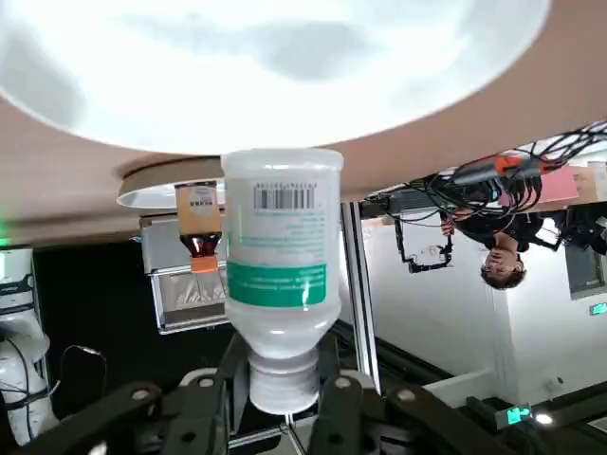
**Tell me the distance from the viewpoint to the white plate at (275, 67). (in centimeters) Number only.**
15.9

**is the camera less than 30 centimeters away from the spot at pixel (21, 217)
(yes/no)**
No

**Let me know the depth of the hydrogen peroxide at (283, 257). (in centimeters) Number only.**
12.6

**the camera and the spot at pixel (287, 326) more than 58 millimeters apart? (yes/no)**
Yes

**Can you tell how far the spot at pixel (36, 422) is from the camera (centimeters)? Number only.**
116.3

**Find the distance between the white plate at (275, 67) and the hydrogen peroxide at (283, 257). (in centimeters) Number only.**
8.7

